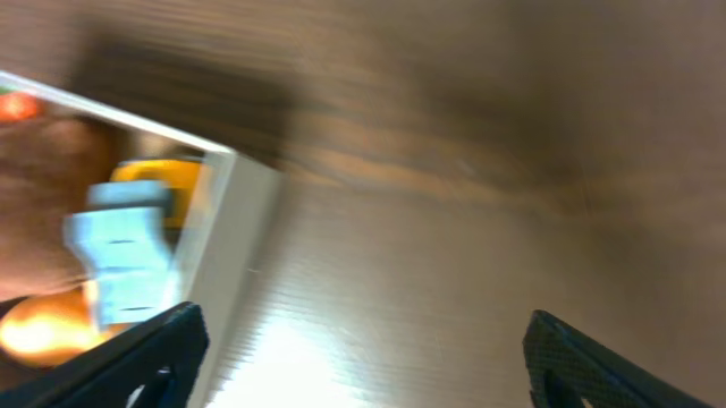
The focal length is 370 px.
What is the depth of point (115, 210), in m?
0.189
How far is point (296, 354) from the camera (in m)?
0.261
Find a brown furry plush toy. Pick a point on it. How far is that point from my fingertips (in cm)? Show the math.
Where the fingertips would meet: at (358, 337), depth ~ 9.5 cm
Brown furry plush toy: at (59, 159), depth ~ 20.8 cm
Forward = object depth - fingertip depth = 20.8 - 9.5 = 11.3 cm
Right of the fingertips ~ -17.1 cm
Down from the fingertips ~ -6.0 cm
Total distance = sqrt(forward**2 + right**2 + down**2) = sqrt(11.3**2 + (-17.1)**2 + (-6.0)**2) = 21.4 cm
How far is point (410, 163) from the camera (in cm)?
26.4
